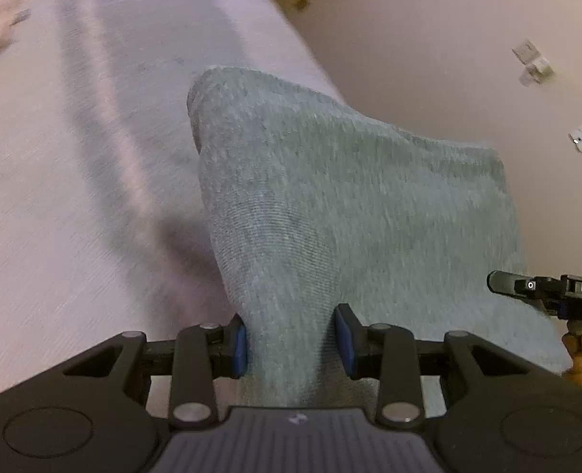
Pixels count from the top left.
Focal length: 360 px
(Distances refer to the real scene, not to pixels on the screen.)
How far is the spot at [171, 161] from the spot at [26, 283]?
Roughly 23.2 centimetres in a straight line.

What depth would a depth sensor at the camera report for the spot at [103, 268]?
Close to 33.1 centimetres.

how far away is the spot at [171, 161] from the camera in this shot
It's roughly 42.4 centimetres from the lens.

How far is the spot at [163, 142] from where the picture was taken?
It's about 43.0 centimetres away.

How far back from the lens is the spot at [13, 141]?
Looks like 31.2 centimetres.

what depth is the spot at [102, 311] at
Depth: 31.3 centimetres.

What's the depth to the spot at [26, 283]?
It's 27.4 centimetres away.

